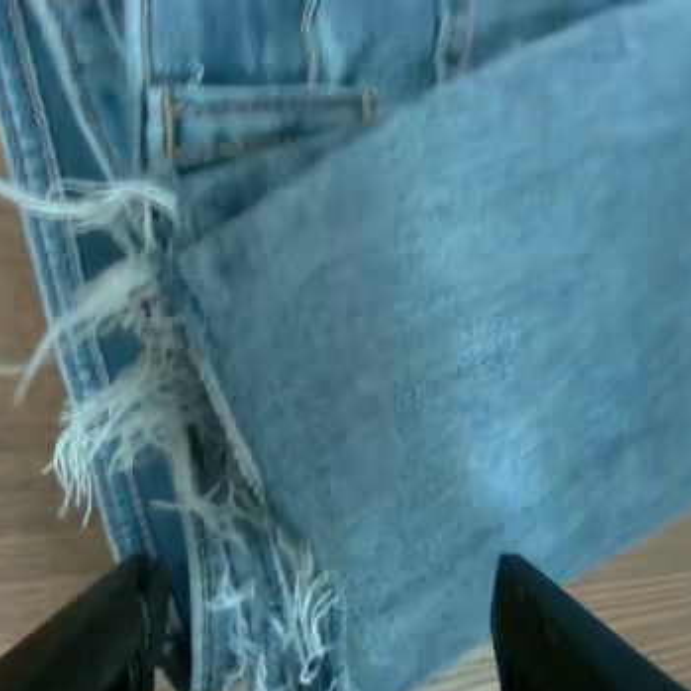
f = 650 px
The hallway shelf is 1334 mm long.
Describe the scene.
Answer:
Blue denim clothing with belt loops and stitched seams lies on a brown wood-grain surface. Part of it is folded across the rest, and loose white threads hang from a ragged edge on the left. Two dark gripper fingers reach in from the bottom of the view.
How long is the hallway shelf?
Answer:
1334 mm
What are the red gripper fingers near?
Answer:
The gripper fingers are black, not red, and they are near some blue denim.
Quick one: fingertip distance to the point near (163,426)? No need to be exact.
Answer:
Approximately 69 millimeters.
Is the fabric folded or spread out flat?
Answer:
It is folded over, with one part lying across the rest.
